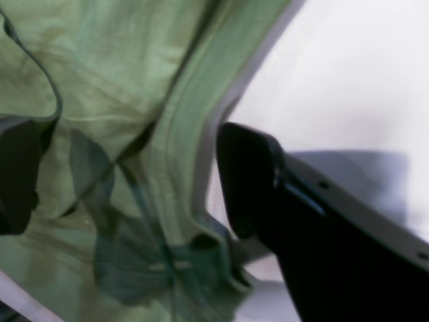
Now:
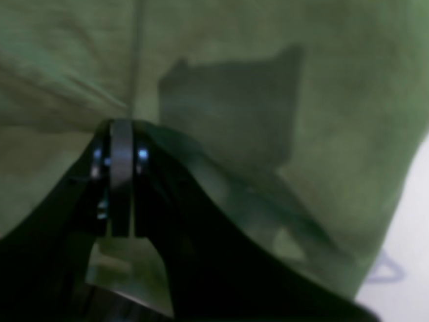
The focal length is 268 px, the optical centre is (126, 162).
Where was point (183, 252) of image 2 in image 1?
on the gripper
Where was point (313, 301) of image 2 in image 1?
on the gripper
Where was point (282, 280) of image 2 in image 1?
on the gripper
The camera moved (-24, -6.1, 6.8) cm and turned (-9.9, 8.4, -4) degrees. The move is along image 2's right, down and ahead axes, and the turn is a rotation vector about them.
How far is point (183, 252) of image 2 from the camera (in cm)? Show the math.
Match in image 1: it moves with the camera, so can't triangulate
Depth by eye: about 6.8 cm
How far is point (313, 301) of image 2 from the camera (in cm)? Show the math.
Match in image 1: it moves with the camera, so can't triangulate
Depth by eye: about 4.7 cm
